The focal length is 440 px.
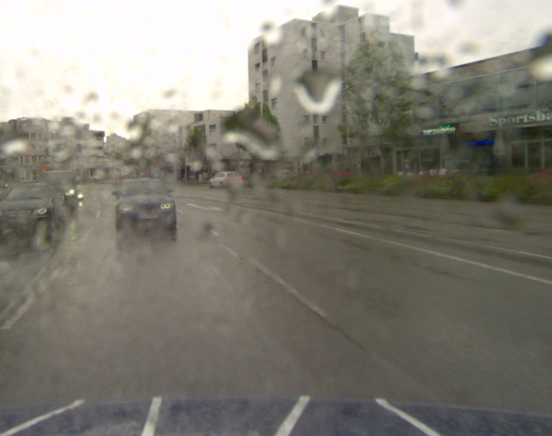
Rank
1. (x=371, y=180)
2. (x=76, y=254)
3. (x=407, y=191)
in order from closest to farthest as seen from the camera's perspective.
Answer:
(x=76, y=254) < (x=407, y=191) < (x=371, y=180)

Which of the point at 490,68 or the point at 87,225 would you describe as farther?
the point at 490,68

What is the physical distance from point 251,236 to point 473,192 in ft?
36.5

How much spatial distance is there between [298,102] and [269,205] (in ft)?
126

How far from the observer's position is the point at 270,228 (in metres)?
12.5

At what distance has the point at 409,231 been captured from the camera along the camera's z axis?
1186cm

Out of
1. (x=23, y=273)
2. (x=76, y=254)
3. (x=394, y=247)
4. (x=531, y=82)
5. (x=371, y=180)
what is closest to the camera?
(x=23, y=273)

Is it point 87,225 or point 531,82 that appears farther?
point 531,82

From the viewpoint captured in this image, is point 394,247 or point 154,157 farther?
point 154,157

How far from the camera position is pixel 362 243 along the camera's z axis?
10171mm

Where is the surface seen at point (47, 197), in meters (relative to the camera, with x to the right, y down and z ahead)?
(-7.38, -0.61, 12.79)

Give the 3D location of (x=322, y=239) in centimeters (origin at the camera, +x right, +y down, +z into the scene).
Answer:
(91, 45, 1063)

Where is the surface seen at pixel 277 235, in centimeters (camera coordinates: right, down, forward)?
(-7, 41, 1122)

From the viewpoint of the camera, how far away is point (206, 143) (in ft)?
218

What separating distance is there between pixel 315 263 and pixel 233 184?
2902 centimetres

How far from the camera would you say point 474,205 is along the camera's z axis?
1843 cm

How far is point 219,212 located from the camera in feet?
56.7

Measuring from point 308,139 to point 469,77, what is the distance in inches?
1015

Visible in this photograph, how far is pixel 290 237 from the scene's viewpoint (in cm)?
1097

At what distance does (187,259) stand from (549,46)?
2911 cm

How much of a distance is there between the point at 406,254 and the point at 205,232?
5.06 metres

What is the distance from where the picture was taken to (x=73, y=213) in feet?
58.5

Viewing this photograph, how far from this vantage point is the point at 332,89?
58652mm
